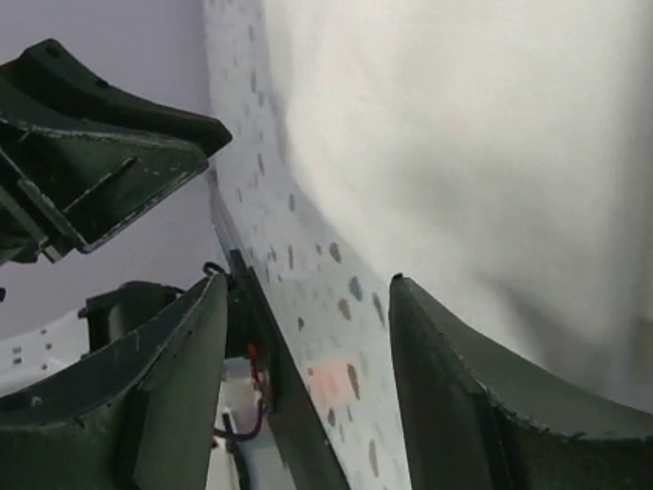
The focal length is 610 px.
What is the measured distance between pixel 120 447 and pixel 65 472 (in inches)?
0.63

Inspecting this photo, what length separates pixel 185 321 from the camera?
11.1cm

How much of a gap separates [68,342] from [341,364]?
0.975 ft

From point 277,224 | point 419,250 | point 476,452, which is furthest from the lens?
point 277,224

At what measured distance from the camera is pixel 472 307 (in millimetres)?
152

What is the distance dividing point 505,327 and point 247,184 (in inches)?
17.70

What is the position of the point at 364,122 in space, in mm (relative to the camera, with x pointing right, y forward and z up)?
(11, 183, 37)

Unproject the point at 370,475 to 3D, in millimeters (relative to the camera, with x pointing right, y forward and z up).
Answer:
(23, 326, -122)

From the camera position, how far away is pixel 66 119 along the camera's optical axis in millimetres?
279

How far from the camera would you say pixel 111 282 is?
851mm

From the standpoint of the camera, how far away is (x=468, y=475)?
0.257 feet

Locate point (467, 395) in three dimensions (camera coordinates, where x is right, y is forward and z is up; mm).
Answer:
(18, 81, -20)

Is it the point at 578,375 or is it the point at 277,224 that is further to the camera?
the point at 277,224

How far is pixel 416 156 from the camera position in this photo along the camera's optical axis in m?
0.16

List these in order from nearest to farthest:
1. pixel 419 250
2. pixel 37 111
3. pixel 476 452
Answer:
pixel 476 452 → pixel 419 250 → pixel 37 111

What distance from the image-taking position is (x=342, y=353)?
1.125 feet

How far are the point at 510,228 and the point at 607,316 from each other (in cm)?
2.8

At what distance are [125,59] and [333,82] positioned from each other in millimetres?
601

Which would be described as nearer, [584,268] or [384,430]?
[584,268]

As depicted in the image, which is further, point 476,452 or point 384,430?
point 384,430

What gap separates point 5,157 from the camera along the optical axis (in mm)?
281

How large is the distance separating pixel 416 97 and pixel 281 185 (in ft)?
0.93

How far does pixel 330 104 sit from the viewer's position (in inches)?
8.00
